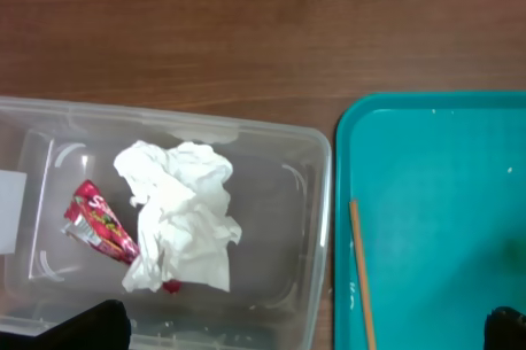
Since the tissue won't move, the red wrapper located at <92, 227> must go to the right in the image to meet it.
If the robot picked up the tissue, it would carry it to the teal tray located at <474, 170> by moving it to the right in the frame.
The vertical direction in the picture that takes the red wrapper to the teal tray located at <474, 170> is up.
